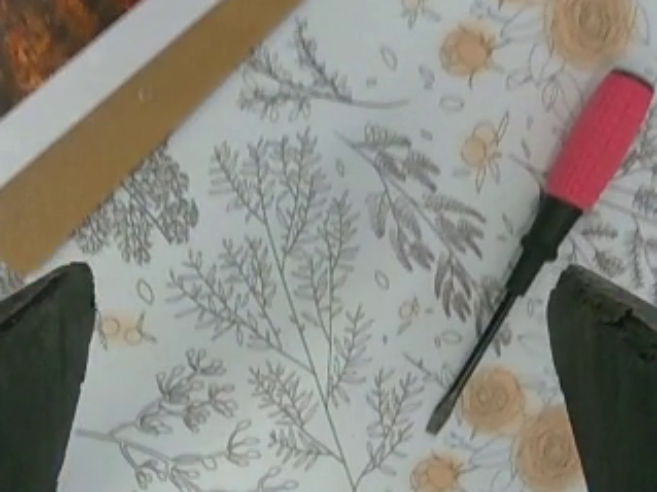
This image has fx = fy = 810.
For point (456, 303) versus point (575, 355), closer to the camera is point (575, 355).
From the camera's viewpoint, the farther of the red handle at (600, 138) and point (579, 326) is the red handle at (600, 138).
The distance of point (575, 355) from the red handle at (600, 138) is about 189 mm.
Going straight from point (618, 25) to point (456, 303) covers 130 mm.
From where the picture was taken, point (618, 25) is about 318 mm away.
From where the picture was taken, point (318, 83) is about 291 mm away.
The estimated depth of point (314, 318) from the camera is 311 mm.
